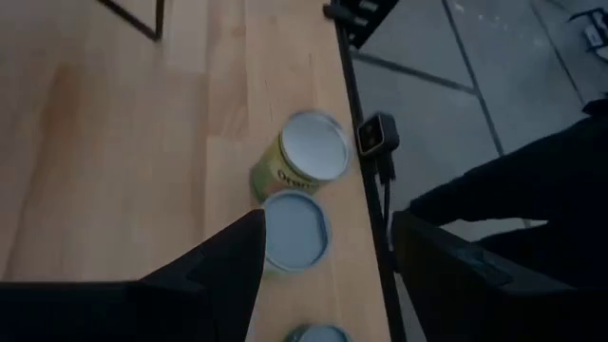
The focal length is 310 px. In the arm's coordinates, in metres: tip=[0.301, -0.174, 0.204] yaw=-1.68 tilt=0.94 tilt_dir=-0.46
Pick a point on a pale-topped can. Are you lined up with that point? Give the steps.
Pale-topped can: at (294, 230)
Going straight down, the gripper lands at: (219, 298)
Offset right in the image ≈ 0.039 m
Offset up in the image ≈ 0.046 m
Image right, in the arm's axes = (cos(yaw), sin(yaw)) = (cos(-1.68), sin(-1.68)) = (-0.109, -0.994)
Image up, in the arm's axes = (-sin(yaw), cos(yaw)) = (0.994, -0.109)
Move = offset right × image right + offset up × image up = 0.039 × (-0.109, -0.994) + 0.046 × (0.994, -0.109) = (0.041, -0.044) m
New position = tip + move = (0.301, -0.174) + (0.041, -0.044) = (0.342, -0.218) m
Distance to move = √(0.041² + (-0.044)²) = 0.060 m
Lined up (within 0.02 m)? 0.060 ≥ 0.02, so no
